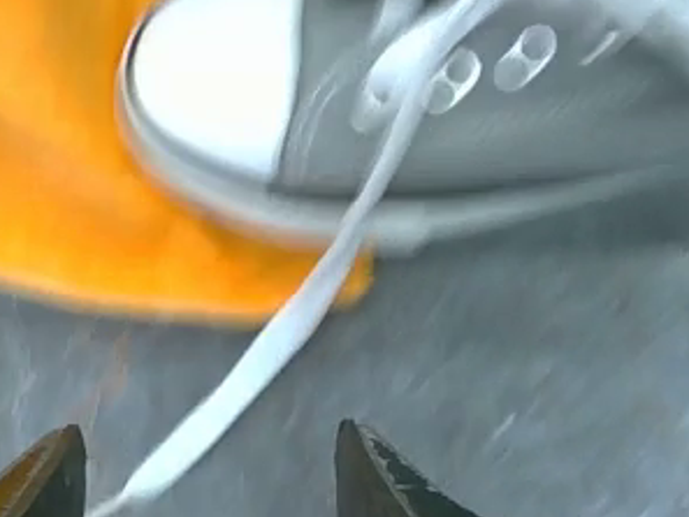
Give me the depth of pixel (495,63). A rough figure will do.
around 0.21 m
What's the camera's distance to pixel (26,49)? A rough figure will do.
around 0.22 m
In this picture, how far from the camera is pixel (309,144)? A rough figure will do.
around 0.22 m
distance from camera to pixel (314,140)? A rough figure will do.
around 0.22 m
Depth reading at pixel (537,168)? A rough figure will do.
around 0.21 m
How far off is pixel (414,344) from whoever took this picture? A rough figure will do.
around 0.24 m
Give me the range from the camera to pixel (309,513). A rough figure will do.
around 0.24 m
